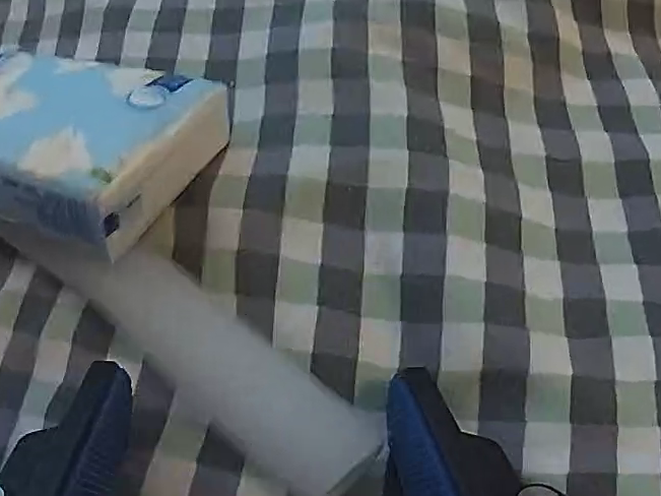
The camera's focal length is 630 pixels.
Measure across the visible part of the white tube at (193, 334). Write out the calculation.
Physical size ≈ 2.1 cm
Endpoints: (160, 376), (222, 298)
Size in the image = √((222 − 160)² + (376 − 298)²) = 100 px
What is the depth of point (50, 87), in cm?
15.0
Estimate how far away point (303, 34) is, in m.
0.17
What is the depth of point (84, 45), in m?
0.19
